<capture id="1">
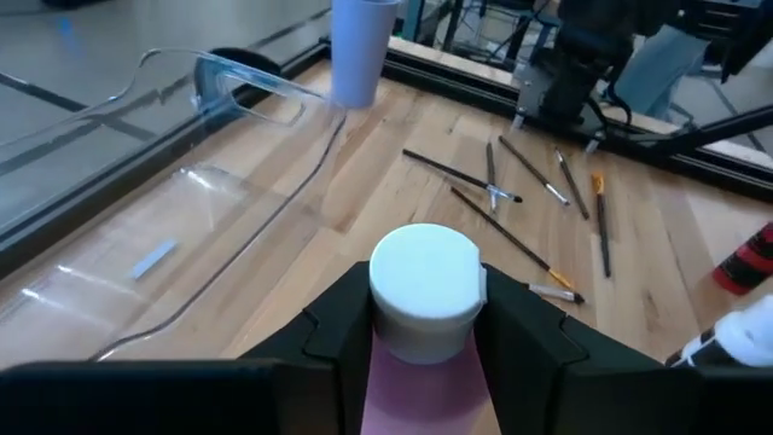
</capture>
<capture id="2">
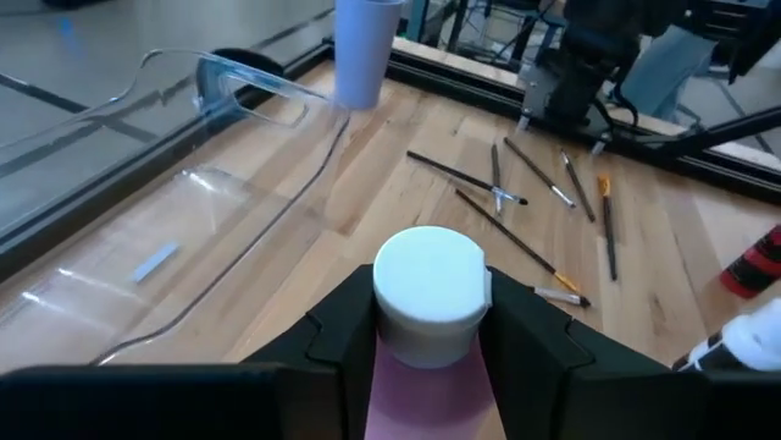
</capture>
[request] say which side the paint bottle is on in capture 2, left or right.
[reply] Right.
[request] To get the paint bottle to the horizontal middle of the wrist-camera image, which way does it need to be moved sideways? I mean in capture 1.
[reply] Left.
